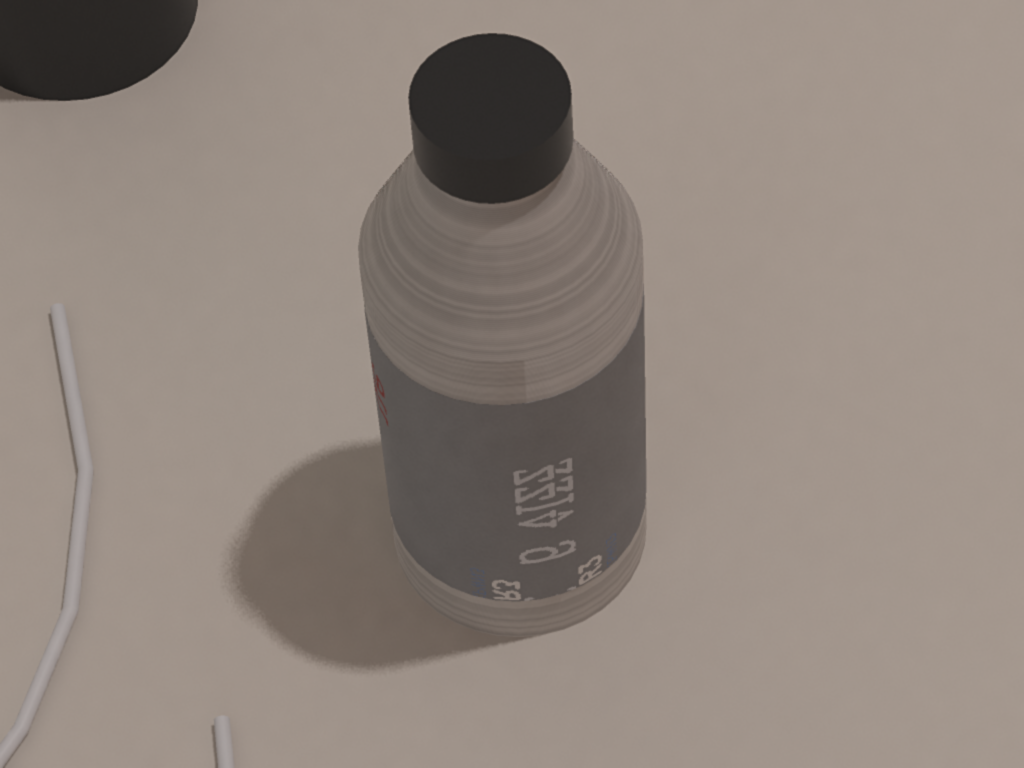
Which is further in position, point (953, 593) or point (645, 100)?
point (645, 100)

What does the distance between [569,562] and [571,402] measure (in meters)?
0.058

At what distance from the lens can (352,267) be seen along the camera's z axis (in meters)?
0.787

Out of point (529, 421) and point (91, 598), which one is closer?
point (529, 421)

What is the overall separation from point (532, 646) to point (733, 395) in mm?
78

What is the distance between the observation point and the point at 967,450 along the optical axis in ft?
2.465

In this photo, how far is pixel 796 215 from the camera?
79.0 cm

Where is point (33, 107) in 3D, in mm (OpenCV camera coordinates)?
(-115, -67, 818)

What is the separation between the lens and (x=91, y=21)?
79.6 cm

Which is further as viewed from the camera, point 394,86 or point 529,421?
point 394,86

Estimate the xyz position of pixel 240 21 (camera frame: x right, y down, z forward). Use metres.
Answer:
(-0.066, -0.089, 0.830)

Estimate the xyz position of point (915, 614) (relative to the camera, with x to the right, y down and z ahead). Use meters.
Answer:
(0.086, 0.049, 0.728)

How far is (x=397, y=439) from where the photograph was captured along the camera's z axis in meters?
0.687

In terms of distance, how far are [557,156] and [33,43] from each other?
21.9 centimetres

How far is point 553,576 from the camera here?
2.330ft

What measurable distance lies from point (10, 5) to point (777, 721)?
0.247 metres

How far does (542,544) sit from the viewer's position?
699mm

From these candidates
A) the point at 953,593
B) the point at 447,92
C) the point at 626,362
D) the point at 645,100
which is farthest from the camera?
the point at 645,100

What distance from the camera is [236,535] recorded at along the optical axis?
29.37 inches

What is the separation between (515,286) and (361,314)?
5.79 inches

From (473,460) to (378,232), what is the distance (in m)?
0.053

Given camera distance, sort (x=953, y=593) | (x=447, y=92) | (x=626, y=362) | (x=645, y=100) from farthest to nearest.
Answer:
(x=645, y=100) → (x=953, y=593) → (x=626, y=362) → (x=447, y=92)

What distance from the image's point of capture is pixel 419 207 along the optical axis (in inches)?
25.05
